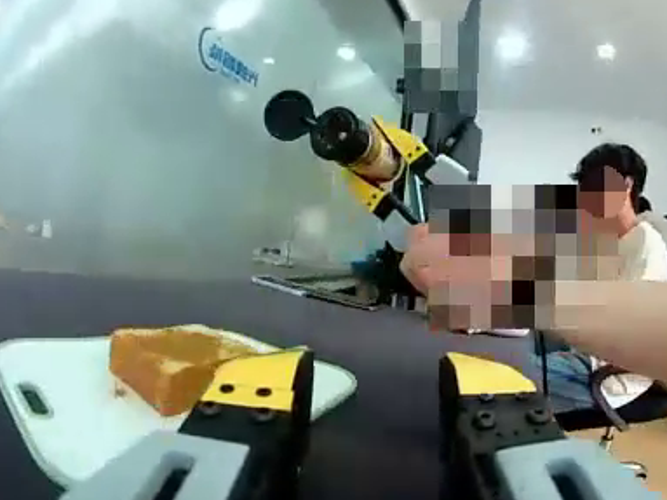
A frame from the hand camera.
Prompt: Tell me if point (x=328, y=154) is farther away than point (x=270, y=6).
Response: No.

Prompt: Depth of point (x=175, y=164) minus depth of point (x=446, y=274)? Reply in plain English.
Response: Point (x=175, y=164) is 490 millimeters farther back.

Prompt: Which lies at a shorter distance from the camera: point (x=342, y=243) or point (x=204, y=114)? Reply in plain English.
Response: I'd say point (x=204, y=114).

